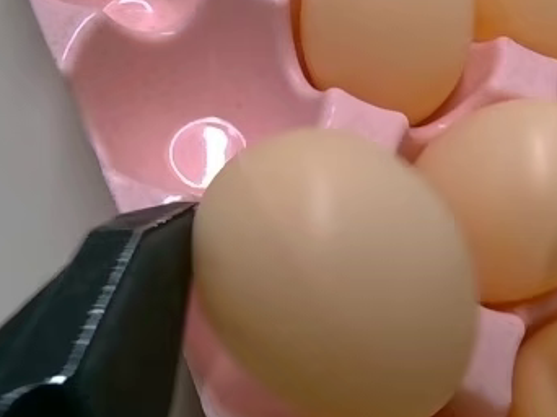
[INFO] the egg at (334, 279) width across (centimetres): 4.5
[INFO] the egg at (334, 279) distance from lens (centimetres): 8.2
